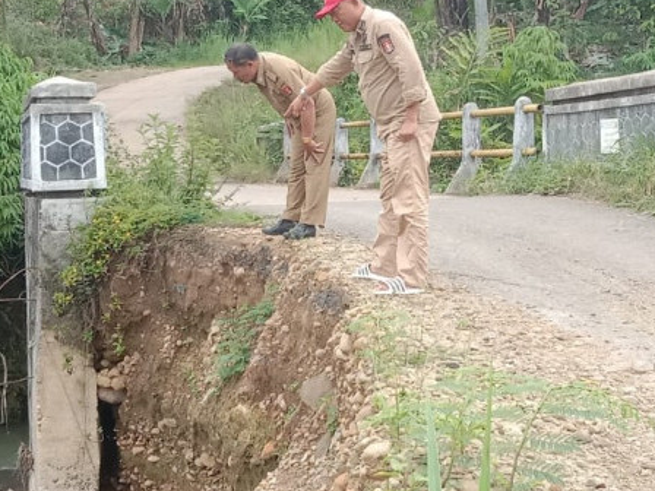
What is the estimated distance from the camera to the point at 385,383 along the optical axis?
4116 mm

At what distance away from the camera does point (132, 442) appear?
24.8 ft

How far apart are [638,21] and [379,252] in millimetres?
14969

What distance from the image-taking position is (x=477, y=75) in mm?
16172

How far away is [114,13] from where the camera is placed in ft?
94.3

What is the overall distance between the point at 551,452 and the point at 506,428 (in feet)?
1.05

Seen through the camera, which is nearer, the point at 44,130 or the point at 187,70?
the point at 44,130

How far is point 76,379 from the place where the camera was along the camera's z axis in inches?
314

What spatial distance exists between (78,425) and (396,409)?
4.87 m

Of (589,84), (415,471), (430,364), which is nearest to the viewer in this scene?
(415,471)

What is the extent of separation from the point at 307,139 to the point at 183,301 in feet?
5.66

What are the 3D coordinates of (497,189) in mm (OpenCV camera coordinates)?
(1872, -622, 11690)

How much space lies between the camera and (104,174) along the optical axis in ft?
27.2

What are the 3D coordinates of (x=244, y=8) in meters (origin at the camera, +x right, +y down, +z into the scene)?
(-2.26, -6.51, 28.56)

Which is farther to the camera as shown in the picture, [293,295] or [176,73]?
[176,73]

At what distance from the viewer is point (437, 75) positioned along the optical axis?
17283 mm

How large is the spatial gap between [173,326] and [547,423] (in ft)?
14.2

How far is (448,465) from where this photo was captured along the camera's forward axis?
331cm

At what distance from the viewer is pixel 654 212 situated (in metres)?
8.87

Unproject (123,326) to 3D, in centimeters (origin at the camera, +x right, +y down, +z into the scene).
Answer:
(-156, 62, 800)

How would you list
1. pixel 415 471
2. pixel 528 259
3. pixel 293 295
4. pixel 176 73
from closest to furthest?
pixel 415 471, pixel 293 295, pixel 528 259, pixel 176 73

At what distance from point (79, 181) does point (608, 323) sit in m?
4.40

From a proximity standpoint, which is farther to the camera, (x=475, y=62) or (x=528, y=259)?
(x=475, y=62)
